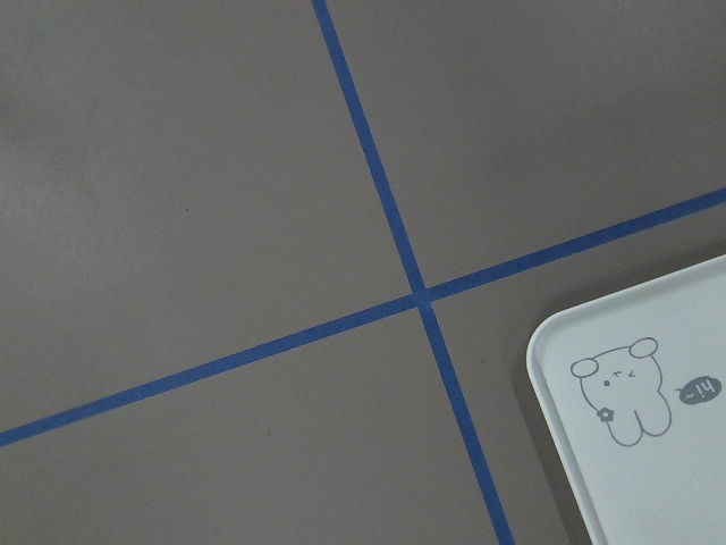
> What's the depth of the spot at pixel column 207, row 277 in this frame in centimetres? No need to be exact. Leave out the unit.
39
> If I'm looking through this camera, how far away is the spot at pixel column 507, row 28 in centimetres? No need to be exact. Leave out the unit.
39
> Tell me the distance between the camera and the spot at pixel column 702, row 56. Measure in centimetres. No need to be exact. Leave out the unit.
37
> Distance of the spot at pixel column 462, row 360 from camera < 20 centimeters? Answer yes or no.
no
> Determine whether the spot at pixel column 482, row 149 is located at a distance greater than 58 centimeters from the camera. Answer yes or no.
no
